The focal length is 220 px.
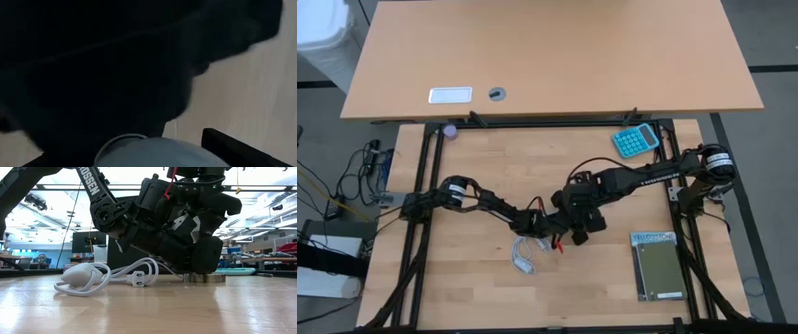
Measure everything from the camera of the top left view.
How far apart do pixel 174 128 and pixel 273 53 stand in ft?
0.385

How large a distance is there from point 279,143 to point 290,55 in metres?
0.087

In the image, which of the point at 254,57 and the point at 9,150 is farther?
the point at 254,57

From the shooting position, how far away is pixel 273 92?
0.743 feet

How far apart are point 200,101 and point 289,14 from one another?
116mm

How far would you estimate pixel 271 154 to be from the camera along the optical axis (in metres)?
0.229

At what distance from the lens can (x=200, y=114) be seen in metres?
0.207

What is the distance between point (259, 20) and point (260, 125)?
0.584 ft

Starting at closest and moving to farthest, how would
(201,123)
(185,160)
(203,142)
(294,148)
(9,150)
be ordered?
(185,160) < (203,142) < (9,150) < (201,123) < (294,148)

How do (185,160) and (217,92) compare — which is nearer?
(185,160)

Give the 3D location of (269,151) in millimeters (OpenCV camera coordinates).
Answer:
(118, 68, 228)

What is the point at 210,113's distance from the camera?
0.210 metres

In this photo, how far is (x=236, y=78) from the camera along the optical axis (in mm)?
215

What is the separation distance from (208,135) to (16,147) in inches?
5.92

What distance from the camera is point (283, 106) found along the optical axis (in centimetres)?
23.0

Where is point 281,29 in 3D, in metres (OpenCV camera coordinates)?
(0.122, -0.050, 0.223)

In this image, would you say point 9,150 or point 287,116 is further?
point 287,116

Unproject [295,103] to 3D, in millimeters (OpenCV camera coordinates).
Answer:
(145, 20, 234)

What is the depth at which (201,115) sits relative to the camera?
0.679 feet

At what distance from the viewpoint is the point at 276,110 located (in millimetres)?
228

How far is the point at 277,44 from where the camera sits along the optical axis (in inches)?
8.82

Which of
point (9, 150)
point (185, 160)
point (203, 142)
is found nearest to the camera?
point (185, 160)

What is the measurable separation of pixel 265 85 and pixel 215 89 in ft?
0.170
